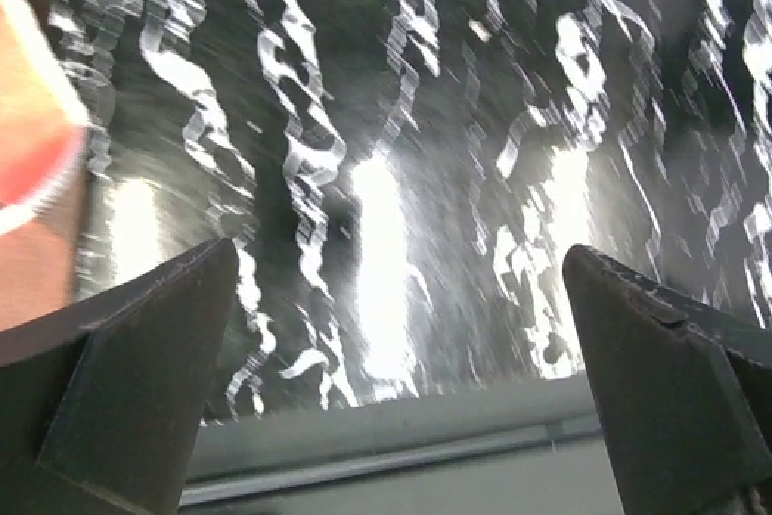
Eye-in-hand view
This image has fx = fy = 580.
How far would the fingers have to move in a straight line to touch the orange towel at column 11, row 120 (millimetres)? No need to be exact. Tell me briefly.
Answer: About 213 millimeters from the orange towel at column 11, row 120.
